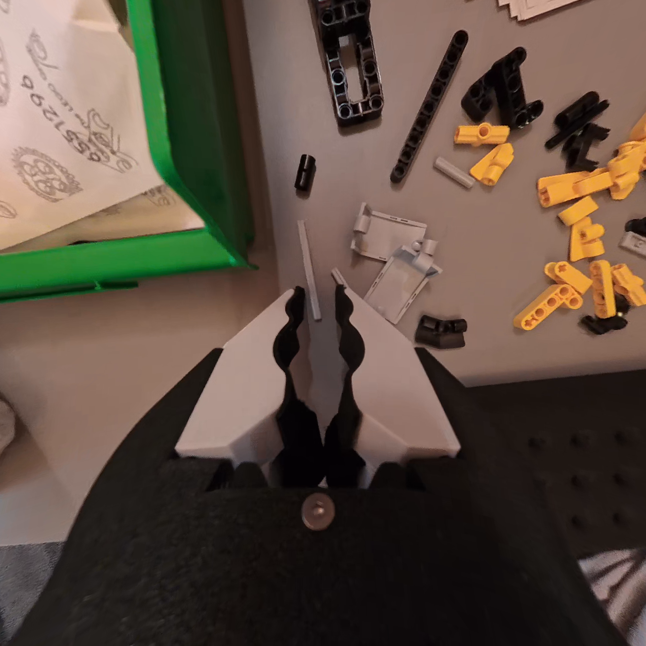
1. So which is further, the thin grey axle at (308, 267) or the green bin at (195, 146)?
The thin grey axle lies farther out.
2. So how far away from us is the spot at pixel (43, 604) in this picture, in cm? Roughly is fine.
The depth is 4 cm.
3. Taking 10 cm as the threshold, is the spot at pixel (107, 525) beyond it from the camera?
no
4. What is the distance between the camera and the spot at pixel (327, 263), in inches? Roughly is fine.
Estimated at 6 in.
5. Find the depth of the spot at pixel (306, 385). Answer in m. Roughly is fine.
Roughly 0.16 m from the viewpoint.
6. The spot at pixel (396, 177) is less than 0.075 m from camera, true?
no
